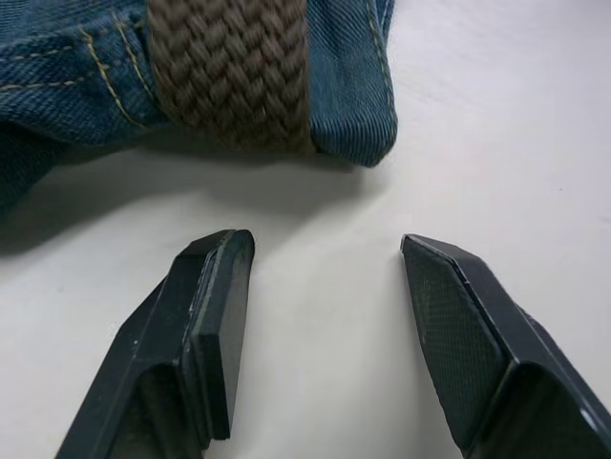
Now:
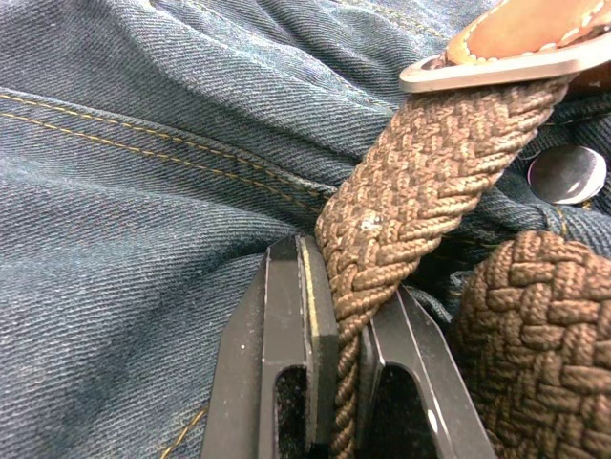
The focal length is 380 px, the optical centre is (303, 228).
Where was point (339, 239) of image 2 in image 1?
moved
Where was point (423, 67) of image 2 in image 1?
out of view
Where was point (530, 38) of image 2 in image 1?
out of view
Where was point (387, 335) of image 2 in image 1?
moved
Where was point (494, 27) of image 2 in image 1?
out of view
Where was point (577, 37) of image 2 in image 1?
out of view
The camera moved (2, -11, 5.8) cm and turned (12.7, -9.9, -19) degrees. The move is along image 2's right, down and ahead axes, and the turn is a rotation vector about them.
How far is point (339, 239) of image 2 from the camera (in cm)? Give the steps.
Same point in image 1: it moved, so can't triangulate
Depth by eye ≈ 7.1 cm
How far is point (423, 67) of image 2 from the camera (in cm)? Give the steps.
Same point in image 1: out of view, so can't triangulate
Depth by eye ≈ 7.3 cm
